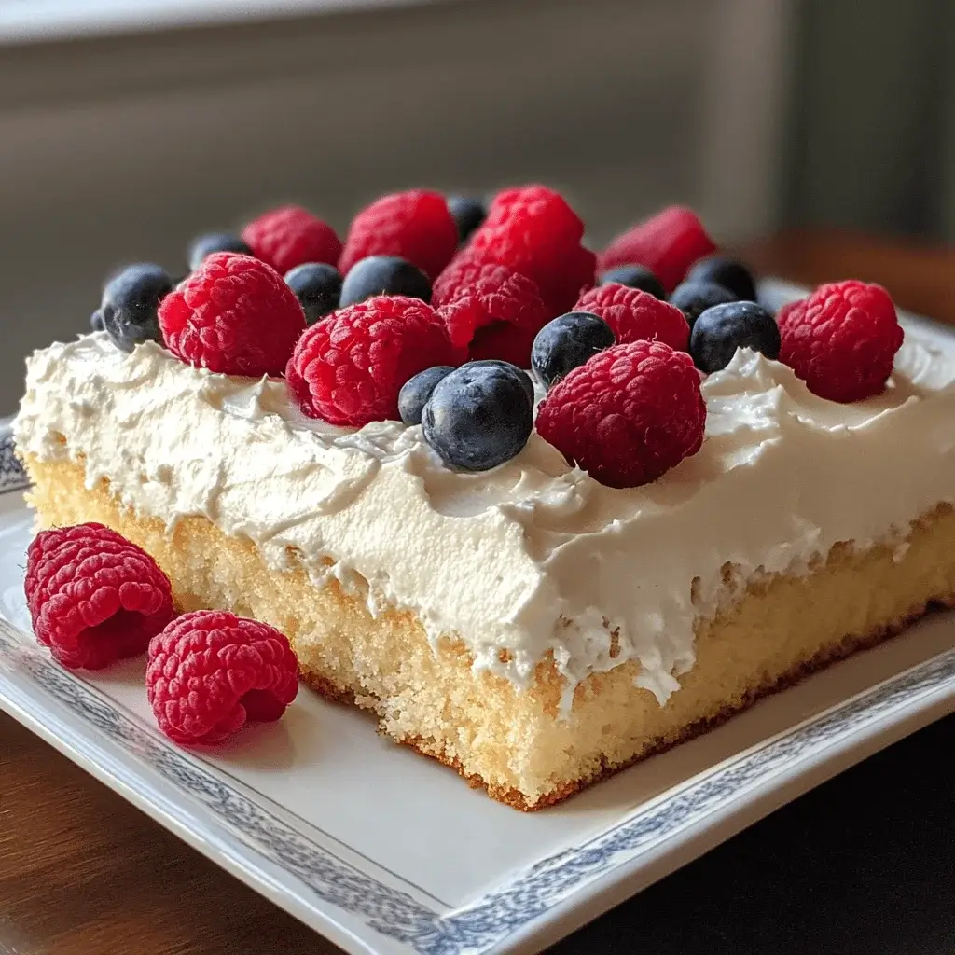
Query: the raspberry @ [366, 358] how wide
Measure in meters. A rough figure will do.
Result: 0.02 m, roughly.
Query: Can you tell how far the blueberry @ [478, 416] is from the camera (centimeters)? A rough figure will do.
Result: It's roughly 28 cm from the lens.
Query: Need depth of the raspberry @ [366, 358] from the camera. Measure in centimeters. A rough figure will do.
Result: Its depth is about 29 cm.
